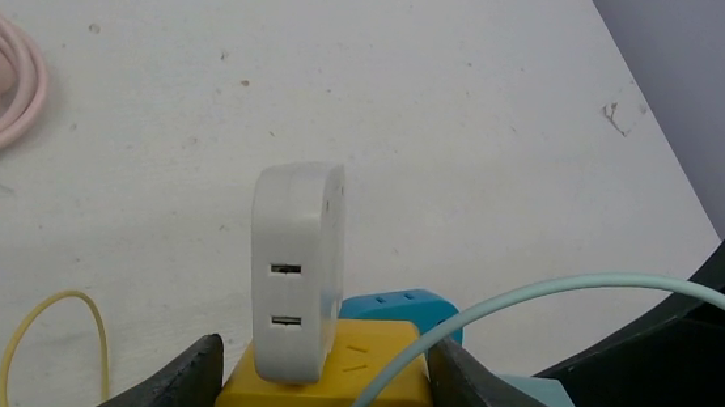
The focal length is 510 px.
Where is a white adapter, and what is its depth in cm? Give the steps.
Location: (299, 198)
Edges: (297, 162), (297, 382)
Apparent size = 382 - 162 = 220 px
Physical size ≈ 5.2 cm
Depth = focal length × physical size / apparent size = 510 × 5.2 / 220 = 12.1 cm
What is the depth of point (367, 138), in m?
0.424
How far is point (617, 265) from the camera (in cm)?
50.7
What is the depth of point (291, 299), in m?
0.114
